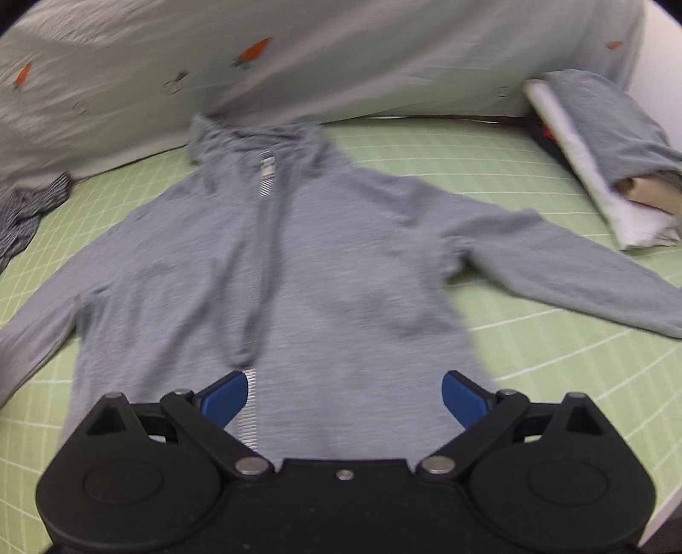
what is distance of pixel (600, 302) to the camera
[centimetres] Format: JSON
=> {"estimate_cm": 25.9}
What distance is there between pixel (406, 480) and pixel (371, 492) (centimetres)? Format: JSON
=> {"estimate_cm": 0.8}
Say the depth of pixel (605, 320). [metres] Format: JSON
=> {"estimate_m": 0.248}
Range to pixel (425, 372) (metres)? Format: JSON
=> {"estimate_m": 0.211}
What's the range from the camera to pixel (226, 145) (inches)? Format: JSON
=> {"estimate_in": 15.3}
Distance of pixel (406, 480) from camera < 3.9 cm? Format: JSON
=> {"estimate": false}
